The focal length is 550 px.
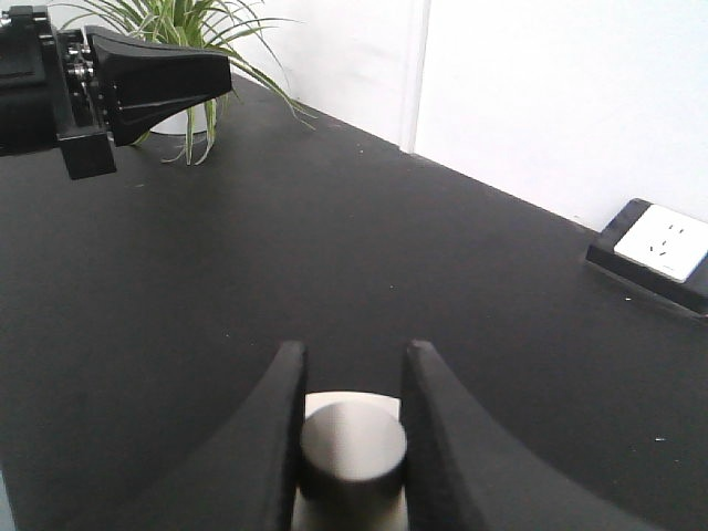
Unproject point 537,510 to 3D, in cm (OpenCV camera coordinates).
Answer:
(2.2, 3.1, 6.4)

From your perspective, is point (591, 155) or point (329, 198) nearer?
point (591, 155)

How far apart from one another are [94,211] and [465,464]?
0.789 metres

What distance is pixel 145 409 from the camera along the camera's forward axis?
45.3cm

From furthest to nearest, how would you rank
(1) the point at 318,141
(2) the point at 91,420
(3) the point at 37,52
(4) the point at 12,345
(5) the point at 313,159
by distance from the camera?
(1) the point at 318,141, (5) the point at 313,159, (4) the point at 12,345, (2) the point at 91,420, (3) the point at 37,52

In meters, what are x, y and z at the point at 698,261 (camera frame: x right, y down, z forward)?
(0.398, 0.017, 0.626)

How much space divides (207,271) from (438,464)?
23.37 inches

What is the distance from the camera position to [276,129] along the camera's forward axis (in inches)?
44.27

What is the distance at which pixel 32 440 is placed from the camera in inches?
16.58

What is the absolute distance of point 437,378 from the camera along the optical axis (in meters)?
0.101

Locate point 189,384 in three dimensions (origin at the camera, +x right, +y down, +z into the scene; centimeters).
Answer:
(-14.3, 12.2, 48.1)

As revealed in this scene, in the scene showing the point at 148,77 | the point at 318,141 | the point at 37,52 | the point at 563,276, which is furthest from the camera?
the point at 318,141

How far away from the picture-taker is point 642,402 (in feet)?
1.603

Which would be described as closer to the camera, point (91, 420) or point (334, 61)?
point (91, 420)

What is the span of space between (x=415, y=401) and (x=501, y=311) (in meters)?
0.524

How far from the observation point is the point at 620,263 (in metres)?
0.670

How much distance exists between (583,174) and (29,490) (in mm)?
738

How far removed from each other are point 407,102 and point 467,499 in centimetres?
100.3

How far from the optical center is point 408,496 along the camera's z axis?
9.9cm

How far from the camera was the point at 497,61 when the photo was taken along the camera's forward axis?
0.844m

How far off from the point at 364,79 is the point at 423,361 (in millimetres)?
1066

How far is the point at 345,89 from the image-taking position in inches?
45.92

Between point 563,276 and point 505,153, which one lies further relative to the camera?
point 505,153
